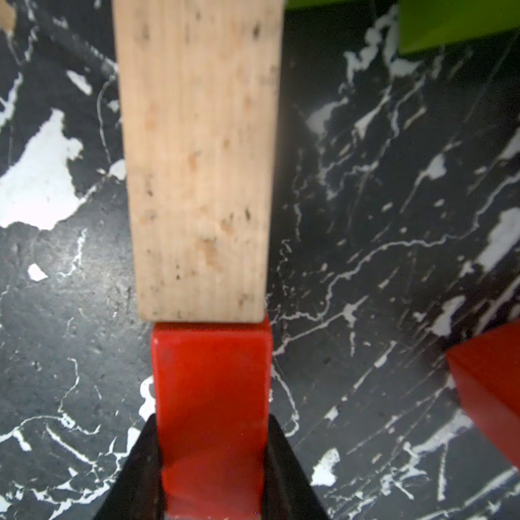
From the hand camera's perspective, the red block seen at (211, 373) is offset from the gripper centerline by 3.8cm up.
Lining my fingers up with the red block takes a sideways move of 0.6cm left.
